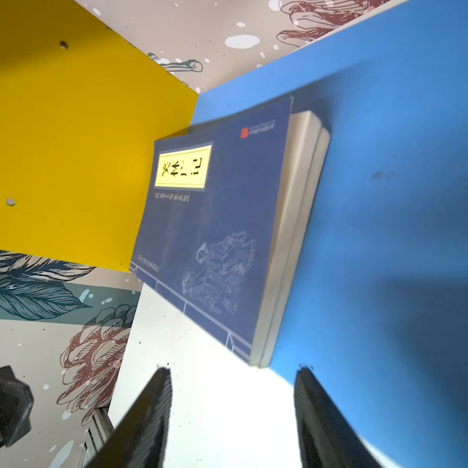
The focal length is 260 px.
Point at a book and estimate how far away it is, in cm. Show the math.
Position in the image: (235, 174)
Edges: (195, 321), (251, 109)
Apparent span = √((251 − 195)² + (321 − 109)²) = 219 px
True span ≈ 13.0 cm
Distance = focal length × true span / apparent span = 260 × 13.0 / 219 = 15.4 cm
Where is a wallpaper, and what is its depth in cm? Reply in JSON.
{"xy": [209, 39], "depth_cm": 47.5}
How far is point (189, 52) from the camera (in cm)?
51.6
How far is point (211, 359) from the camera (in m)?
0.385
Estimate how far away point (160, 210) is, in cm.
24.5
